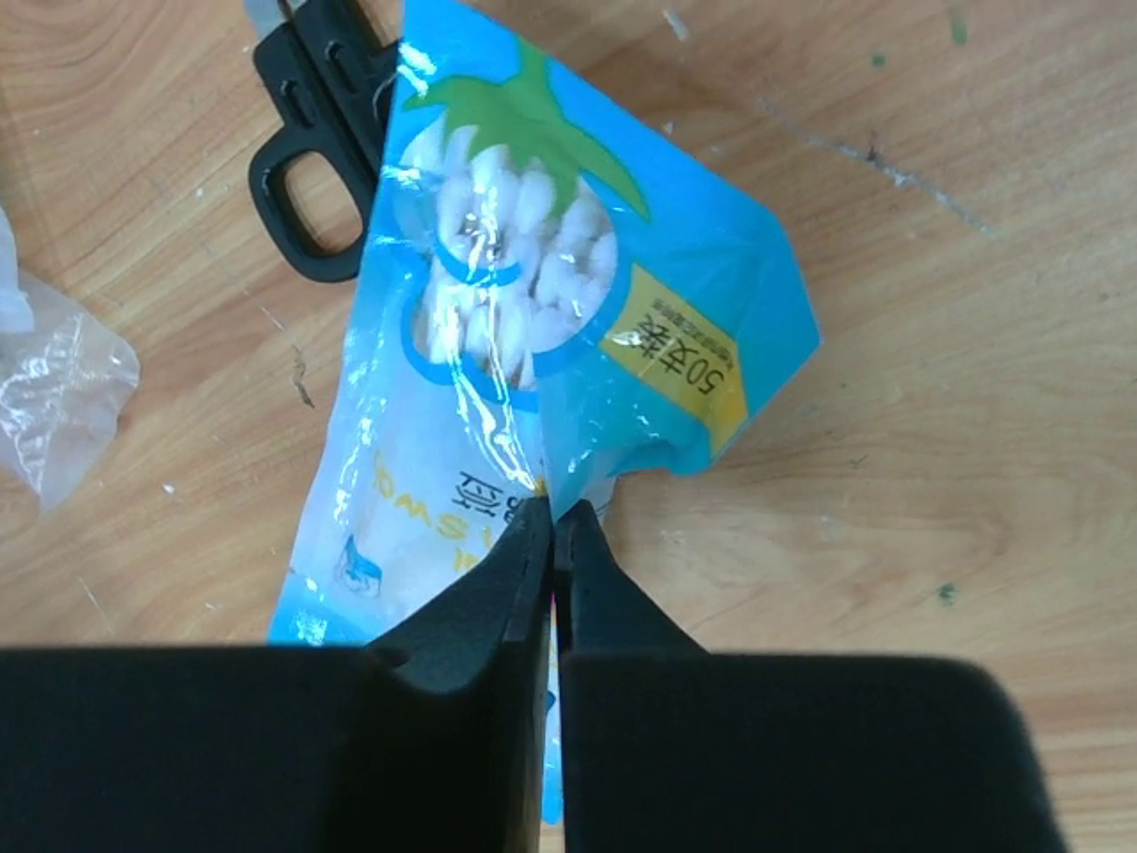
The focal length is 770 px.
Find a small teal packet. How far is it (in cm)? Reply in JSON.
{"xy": [583, 333], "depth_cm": 12.7}
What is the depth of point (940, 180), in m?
0.122
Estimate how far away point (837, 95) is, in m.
0.123
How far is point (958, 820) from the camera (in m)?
0.029
